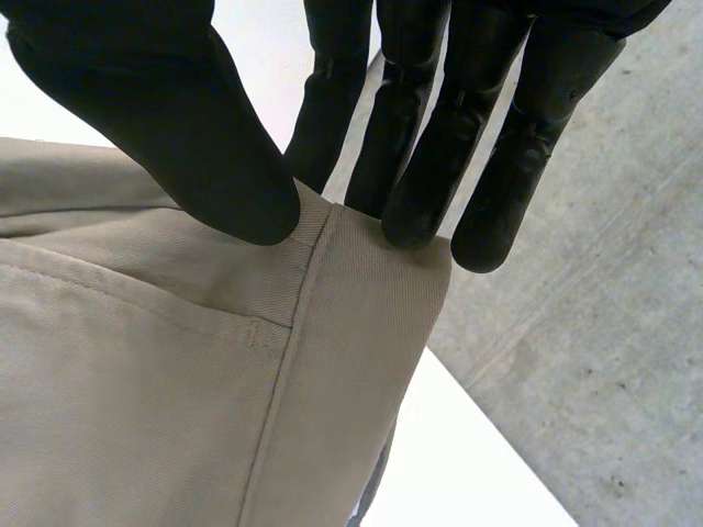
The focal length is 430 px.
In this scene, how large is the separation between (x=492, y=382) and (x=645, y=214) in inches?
12.10

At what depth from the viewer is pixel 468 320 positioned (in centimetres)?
68.2

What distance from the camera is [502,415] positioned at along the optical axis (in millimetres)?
628

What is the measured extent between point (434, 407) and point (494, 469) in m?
0.101

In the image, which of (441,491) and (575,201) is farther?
(575,201)

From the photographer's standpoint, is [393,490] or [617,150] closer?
[393,490]

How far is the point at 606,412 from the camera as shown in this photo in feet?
1.789

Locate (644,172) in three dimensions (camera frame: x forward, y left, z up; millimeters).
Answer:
(555, -384, 113)

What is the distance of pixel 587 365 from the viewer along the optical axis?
0.567 m

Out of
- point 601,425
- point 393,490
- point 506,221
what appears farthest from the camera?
point 601,425

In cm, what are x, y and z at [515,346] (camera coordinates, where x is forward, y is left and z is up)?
(63.0, -24.5, -12.6)

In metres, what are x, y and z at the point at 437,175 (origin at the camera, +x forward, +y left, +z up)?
(0.121, -0.025, 0.024)

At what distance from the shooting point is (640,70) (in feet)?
1.875

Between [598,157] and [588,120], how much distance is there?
59 mm

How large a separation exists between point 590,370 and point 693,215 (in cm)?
22.6

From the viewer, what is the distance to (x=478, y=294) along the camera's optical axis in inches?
26.65

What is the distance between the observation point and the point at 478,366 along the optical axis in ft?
2.170

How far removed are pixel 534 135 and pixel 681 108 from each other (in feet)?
1.912

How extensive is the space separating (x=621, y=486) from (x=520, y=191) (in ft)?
1.913

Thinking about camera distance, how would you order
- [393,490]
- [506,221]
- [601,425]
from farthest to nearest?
[601,425] → [393,490] → [506,221]

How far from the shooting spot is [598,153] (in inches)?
23.33

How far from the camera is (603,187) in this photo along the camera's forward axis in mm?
583
